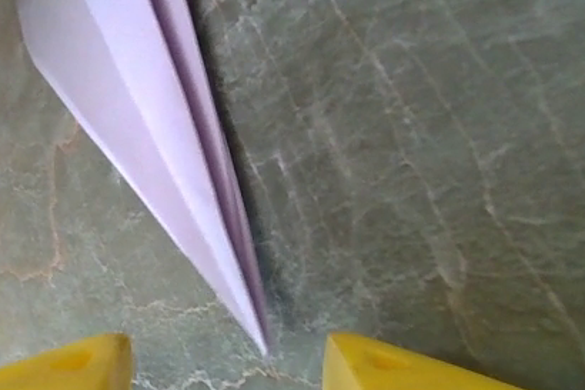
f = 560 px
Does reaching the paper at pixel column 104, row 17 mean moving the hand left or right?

Pretty sure it's left.

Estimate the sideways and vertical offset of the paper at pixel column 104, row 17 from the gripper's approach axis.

It's 3.2 centimetres to the left and 4.0 centimetres up in the gripper's frame.

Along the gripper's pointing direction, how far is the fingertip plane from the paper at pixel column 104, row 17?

That'd be 7.7 centimetres.

